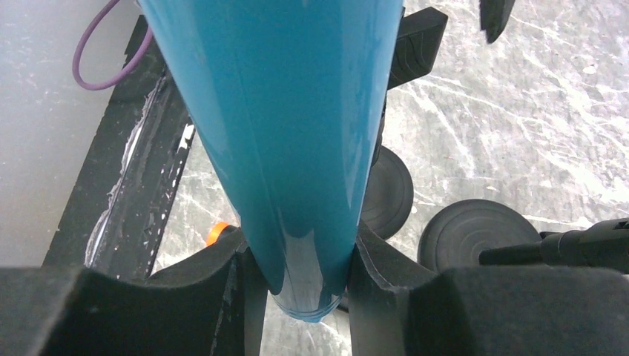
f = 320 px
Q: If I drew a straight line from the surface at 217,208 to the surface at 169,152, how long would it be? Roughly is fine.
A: approx. 9 cm
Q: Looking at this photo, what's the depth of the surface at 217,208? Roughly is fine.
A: approx. 34 cm
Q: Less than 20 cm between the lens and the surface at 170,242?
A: no
